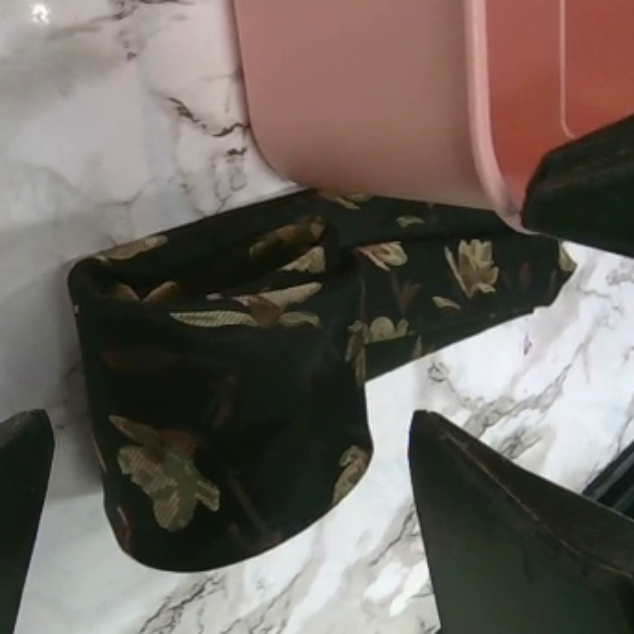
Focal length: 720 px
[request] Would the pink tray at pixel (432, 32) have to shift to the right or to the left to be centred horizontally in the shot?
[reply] left
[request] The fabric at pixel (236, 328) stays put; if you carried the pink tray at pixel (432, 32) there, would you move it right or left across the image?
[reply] left
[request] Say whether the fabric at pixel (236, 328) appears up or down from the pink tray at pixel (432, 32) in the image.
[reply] down
